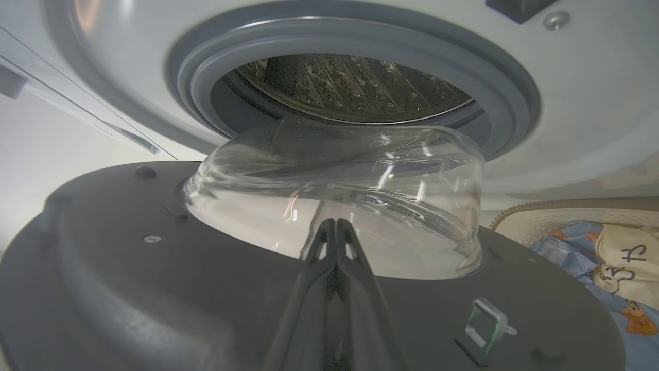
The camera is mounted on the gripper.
**Camera distance of point (610, 204)? (in cm)**
around 30.6 cm

**Can you measure point (564, 189) to point (565, 260)? (in cm)**
around 16.5 cm

**Depth comparison between point (565, 260) and point (564, 189): which is farther?**
point (565, 260)

**From the camera's point of view, is point (556, 211) more than 50 cm away?**
no

**distance from camera to point (606, 250)? (in cm)**
around 35.2 cm

**If I'm looking through this camera, how far away is point (608, 214)? (in cm)**
around 32.8 cm

**How far is point (535, 194) from where the picture was taken? (in cm)**
around 34.7 cm

**Please give distance of point (606, 250) from point (610, 204). (in cm)**
around 9.4 cm

